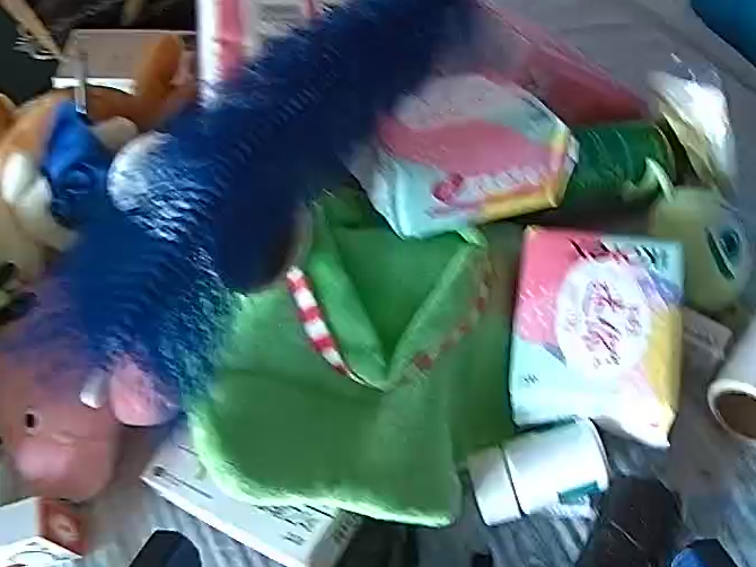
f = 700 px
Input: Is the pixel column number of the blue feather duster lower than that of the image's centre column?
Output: Yes
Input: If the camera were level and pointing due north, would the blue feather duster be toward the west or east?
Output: West
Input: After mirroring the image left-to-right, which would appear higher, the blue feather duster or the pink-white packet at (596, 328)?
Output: The blue feather duster
